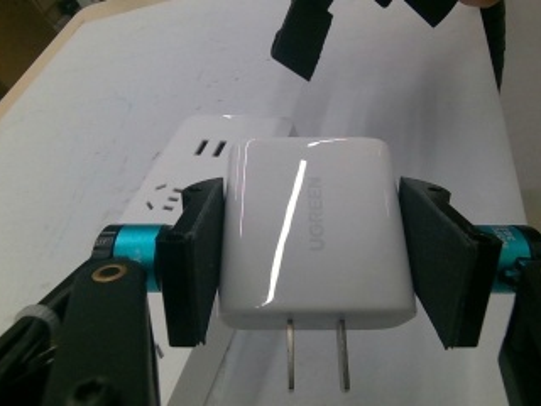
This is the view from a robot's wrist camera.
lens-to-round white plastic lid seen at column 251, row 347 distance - Not in this picture.
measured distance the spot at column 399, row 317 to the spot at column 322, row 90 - 22.9 centimeters.
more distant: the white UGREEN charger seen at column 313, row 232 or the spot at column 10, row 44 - The spot at column 10, row 44.
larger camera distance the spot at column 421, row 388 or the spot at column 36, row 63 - The spot at column 36, row 63.
